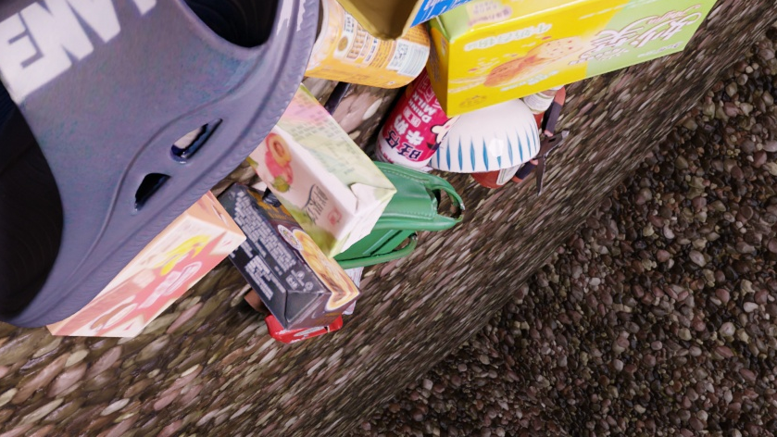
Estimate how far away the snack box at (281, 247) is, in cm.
68.6
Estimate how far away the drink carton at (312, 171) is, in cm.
52.9
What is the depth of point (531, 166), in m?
0.993
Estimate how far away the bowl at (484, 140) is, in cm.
82.2
